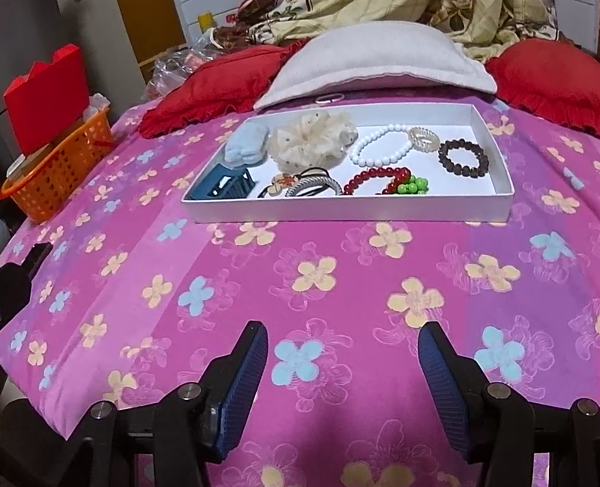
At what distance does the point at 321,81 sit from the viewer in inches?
19.74

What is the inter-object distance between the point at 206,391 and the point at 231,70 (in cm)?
68.0

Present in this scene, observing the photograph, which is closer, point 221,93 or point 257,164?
point 257,164

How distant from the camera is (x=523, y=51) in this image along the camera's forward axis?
412mm

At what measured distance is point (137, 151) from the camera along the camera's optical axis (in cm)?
61.0

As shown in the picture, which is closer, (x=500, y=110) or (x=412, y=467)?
(x=412, y=467)

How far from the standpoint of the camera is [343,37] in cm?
51.1

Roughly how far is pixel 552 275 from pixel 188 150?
0.550 m

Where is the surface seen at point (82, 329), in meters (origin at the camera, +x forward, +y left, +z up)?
(0.282, 0.242, -0.092)

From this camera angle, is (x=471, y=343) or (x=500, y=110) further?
(x=500, y=110)

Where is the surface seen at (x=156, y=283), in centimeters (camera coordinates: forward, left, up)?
(30.2, 14.8, -4.0)

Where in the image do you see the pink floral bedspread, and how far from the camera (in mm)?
[335,274], 255 mm

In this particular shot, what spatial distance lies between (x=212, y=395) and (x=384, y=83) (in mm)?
546

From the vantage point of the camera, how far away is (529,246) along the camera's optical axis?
22.2cm

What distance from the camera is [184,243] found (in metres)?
0.336

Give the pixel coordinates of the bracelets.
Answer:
[384, 144]

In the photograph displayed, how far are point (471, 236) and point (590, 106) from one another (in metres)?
0.377

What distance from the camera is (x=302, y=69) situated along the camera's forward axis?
516 millimetres

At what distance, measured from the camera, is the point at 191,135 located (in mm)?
573
